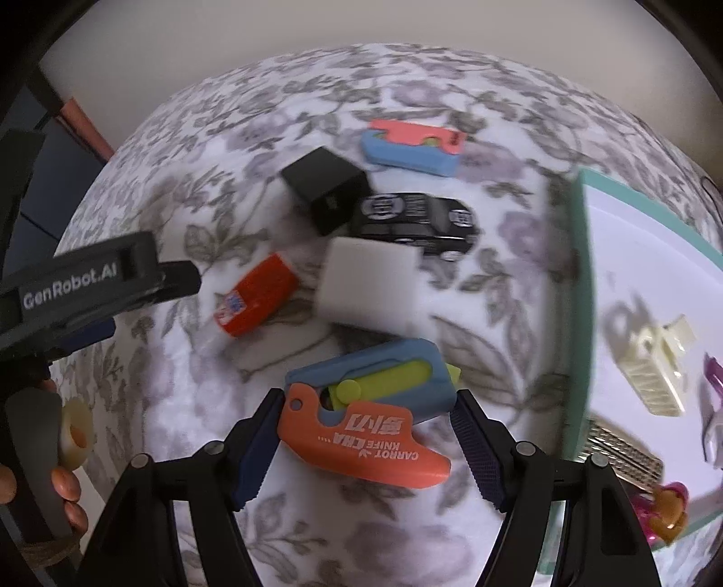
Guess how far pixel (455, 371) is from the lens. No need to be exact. It's 12 centimeters away.
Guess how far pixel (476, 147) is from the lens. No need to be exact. It's 17 centimeters away.
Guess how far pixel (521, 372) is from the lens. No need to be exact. It's 12 centimeters away.
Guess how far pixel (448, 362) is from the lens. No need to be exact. It's 13 centimeters away.
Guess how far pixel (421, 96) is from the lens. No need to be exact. It's 20 centimeters away.
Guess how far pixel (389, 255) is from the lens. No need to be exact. It's 12 centimeters away.
